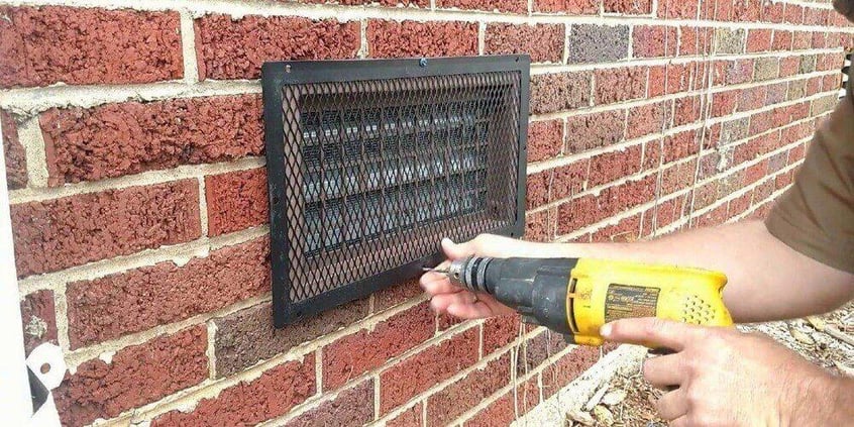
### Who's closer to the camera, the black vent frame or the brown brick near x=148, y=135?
The brown brick sits closer.

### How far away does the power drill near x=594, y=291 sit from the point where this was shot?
About 89.5 cm from the camera.

